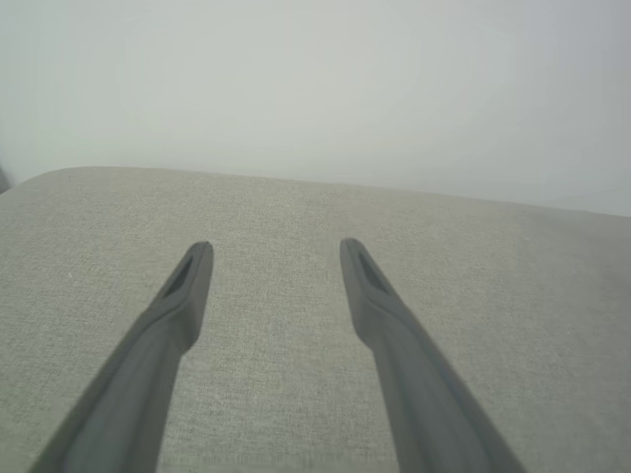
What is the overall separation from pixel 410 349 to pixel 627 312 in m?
0.375

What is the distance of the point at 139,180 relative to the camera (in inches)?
17.45

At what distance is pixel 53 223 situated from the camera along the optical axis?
328 mm

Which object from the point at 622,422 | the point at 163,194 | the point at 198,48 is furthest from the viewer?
the point at 198,48

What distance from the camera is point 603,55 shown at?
22.81 inches

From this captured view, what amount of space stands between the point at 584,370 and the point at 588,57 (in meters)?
0.607

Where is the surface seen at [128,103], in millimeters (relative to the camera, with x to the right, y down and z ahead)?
(-372, -265, 603)

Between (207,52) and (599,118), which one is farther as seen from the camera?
(599,118)

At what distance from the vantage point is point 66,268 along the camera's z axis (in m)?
0.274

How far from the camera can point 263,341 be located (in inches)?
9.38

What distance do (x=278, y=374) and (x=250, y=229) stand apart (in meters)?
0.173

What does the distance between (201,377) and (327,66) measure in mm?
552

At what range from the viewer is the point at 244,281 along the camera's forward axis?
0.285 m

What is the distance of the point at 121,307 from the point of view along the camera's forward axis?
0.246 metres

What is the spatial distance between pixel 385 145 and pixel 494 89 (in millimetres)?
218

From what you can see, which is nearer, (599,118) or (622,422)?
(622,422)

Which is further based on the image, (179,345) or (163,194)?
(163,194)

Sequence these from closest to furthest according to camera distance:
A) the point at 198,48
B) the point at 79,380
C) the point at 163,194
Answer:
the point at 79,380 → the point at 163,194 → the point at 198,48

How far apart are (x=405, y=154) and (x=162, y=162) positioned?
0.519 m

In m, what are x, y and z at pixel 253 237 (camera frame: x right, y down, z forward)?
(-0.067, 0.001, 0.341)

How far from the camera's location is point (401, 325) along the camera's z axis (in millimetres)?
73

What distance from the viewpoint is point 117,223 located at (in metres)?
0.338

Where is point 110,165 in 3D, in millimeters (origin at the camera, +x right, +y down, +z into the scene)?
(-458, -159, 679)
